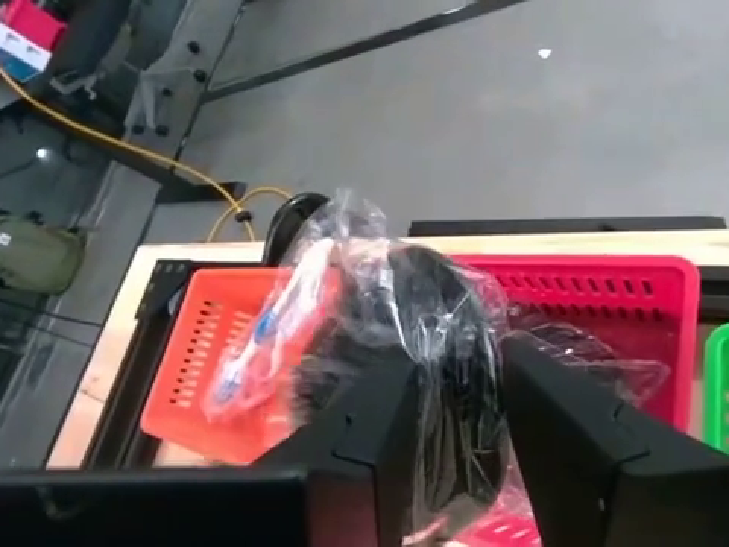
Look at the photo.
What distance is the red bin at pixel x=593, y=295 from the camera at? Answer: 7.8 inches
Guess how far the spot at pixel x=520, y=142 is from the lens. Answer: 53.3 inches
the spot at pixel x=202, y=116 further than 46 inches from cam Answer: Yes
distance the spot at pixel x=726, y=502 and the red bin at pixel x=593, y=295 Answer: 6.9 inches
